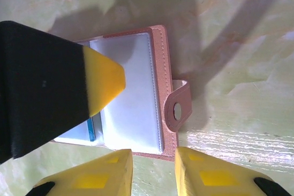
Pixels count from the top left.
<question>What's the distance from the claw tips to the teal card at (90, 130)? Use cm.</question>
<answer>~11.3 centimeters.</answer>
